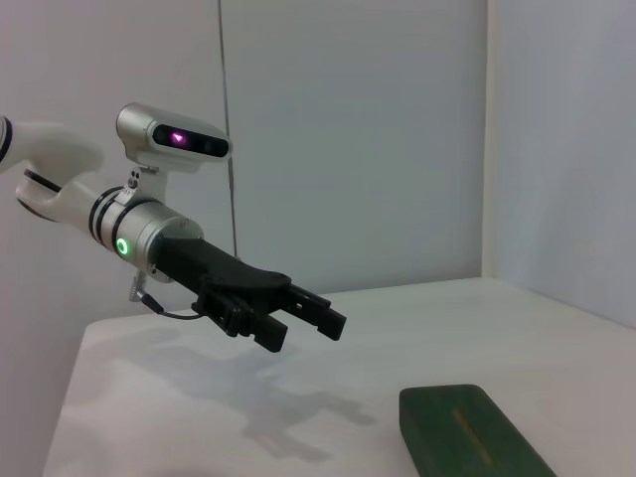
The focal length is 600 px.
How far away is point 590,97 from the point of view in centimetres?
73.8

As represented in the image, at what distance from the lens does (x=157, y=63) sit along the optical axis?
75.9cm

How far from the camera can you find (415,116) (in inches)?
34.97

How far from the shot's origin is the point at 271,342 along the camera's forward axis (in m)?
0.41

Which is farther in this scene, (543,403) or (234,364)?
(234,364)

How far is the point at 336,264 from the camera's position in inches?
35.49

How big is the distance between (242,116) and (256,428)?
45.3 cm

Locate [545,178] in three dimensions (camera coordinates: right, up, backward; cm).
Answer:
(30.0, 8.5, -82.6)

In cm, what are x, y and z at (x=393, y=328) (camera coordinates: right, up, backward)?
(8.3, -10.7, -72.8)

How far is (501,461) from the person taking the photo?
1.249 ft

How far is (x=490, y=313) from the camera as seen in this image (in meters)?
0.78

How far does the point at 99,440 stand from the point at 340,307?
40.0cm

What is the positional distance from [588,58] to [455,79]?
0.670 ft

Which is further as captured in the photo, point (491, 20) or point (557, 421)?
point (491, 20)

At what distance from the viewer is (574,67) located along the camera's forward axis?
0.76m

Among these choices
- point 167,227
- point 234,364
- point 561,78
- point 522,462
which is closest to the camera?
point 522,462

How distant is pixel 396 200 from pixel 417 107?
0.14 metres

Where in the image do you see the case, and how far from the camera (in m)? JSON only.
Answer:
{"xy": [467, 430], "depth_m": 0.416}
